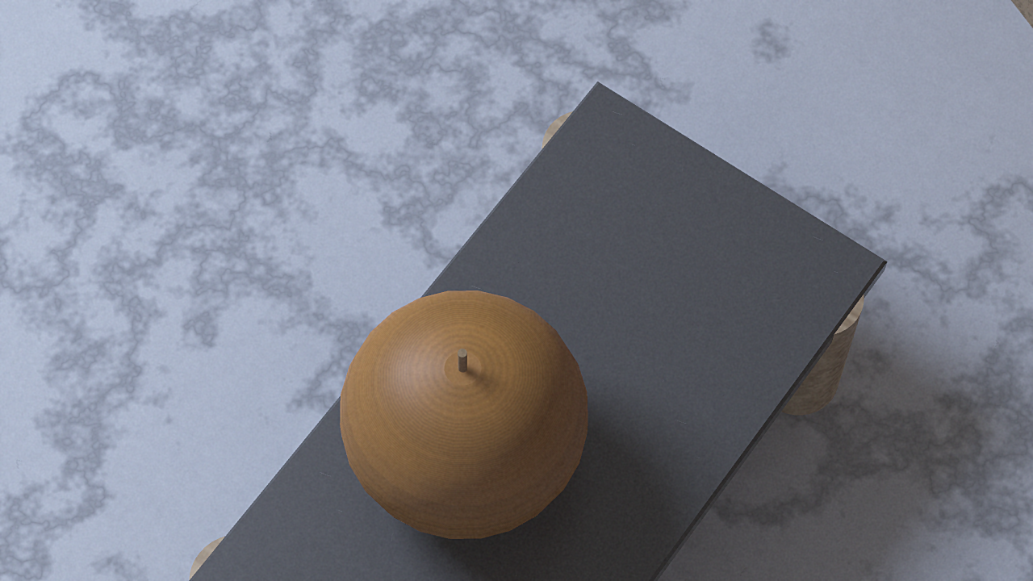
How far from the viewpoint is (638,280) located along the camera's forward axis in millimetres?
756

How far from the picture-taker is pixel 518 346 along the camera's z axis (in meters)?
0.679

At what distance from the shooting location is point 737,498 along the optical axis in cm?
79.3

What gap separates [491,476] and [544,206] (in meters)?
0.122

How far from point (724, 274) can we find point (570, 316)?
4.9 centimetres

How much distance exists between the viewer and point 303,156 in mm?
844

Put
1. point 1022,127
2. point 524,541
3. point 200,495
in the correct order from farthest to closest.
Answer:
1. point 1022,127
2. point 200,495
3. point 524,541

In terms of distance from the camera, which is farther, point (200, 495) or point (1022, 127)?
point (1022, 127)

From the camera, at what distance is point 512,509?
0.681 metres

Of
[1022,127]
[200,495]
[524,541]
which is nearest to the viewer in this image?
[524,541]

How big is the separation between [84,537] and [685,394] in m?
0.197

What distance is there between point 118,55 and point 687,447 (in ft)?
0.855

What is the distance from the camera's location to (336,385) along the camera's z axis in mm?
808

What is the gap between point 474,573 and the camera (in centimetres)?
71.5

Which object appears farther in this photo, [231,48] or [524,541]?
[231,48]

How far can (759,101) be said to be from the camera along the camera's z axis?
2.806 feet

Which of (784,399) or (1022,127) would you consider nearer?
(784,399)

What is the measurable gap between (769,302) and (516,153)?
130 millimetres

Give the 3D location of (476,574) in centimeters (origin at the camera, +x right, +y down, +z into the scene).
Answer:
(-1.1, 8.1, 71.5)

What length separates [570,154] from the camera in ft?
2.540

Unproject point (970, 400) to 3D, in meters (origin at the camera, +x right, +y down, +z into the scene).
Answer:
(0.147, 0.036, 0.808)

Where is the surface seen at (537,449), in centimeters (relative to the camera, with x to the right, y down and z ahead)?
(0.6, 4.3, 67.5)
